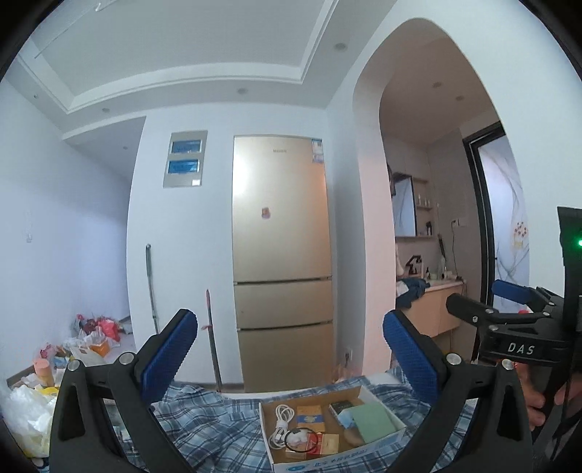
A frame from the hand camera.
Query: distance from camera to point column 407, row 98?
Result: 52.5 inches
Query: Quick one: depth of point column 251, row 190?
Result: 44.7 inches
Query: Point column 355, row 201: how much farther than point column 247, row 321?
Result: 13.0 inches
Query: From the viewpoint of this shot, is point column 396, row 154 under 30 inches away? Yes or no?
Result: no
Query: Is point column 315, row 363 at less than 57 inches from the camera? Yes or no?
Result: yes
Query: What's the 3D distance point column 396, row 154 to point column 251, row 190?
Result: 63.3 inches
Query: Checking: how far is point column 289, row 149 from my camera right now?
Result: 46.8 inches
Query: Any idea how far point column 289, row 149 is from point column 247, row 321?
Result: 38.0 inches
